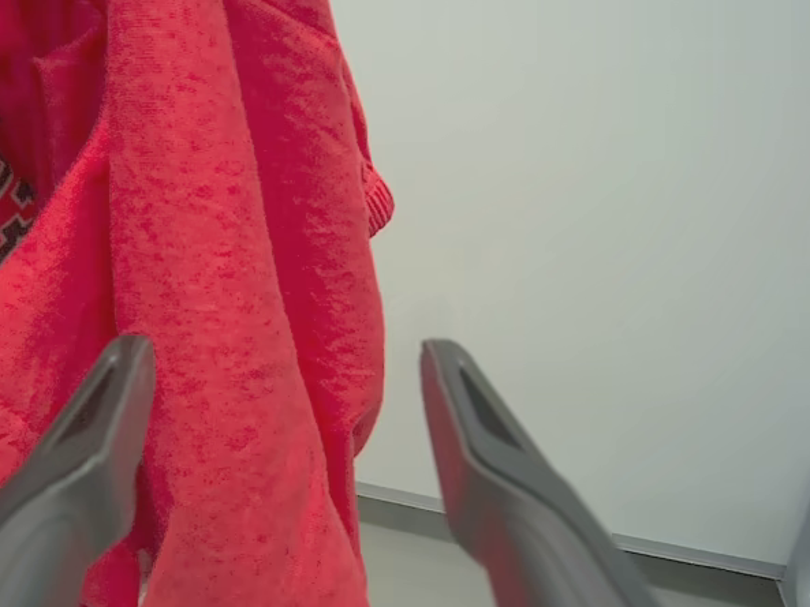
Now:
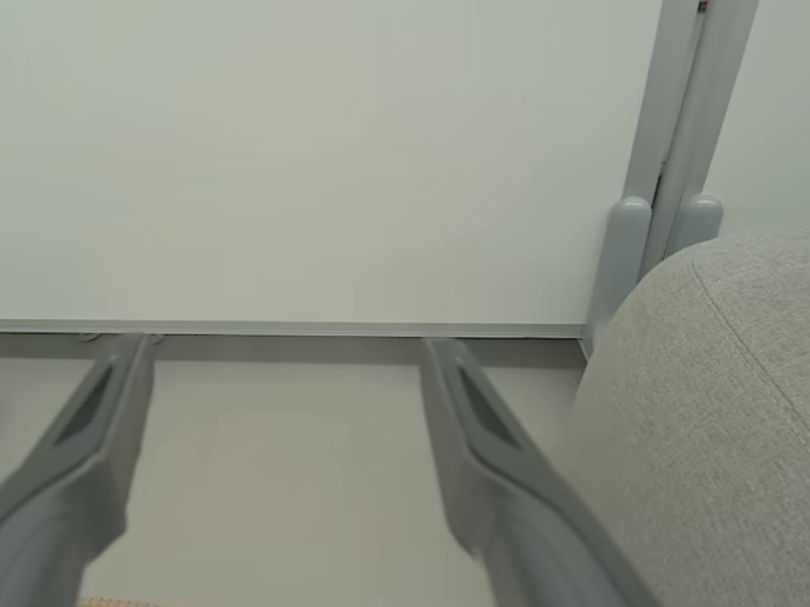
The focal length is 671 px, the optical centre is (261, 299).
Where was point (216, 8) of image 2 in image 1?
[423, 194]
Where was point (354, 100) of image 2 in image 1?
[552, 295]
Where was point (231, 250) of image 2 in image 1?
[397, 418]
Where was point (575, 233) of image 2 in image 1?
[785, 468]
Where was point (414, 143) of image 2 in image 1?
[611, 347]
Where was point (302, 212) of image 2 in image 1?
hidden
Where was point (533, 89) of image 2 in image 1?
[753, 312]
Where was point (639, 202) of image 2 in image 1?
out of view
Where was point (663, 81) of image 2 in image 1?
out of view
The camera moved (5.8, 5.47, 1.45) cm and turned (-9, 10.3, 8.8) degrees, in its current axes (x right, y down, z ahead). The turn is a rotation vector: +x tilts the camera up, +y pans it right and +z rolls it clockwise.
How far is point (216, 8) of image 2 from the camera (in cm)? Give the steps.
In image 1: (423, 194)
Lens distortion: small
Without the rotation = (423, 194) rotated by (9, -10.3, -8.8) degrees = (277, 72)
Shift in y = 72 − 8 = 64 px
Pixels from centre = 72 − 299 = -227 px
Depth = (focal length × move down − pixels from centre × move ahead) ÷ shift = (671 × 5.47 − (-227) × 1.45) ÷ 64 = (3670.37 − (-329.15)) ÷ 64 = 3999.52 ÷ 64 = 62.5 cm
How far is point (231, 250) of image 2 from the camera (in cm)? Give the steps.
In image 1: (397, 418)
Lens distortion: small
Without the rotation = (397, 418) rotated by (9, -10.3, -8.8) degrees = (282, 298)
Shift in x = 282 − 231 = 51 px
Pixels from centre = 282 − 261 = 21 px
Depth = (focal length × move right − pixels from centre × move ahead) ÷ shift = (671 × 5.8 − 21 × 1.45) ÷ 51 = (3891.8 − 30.45) ÷ 51 = 3861.35 ÷ 51 = 75.7 cm
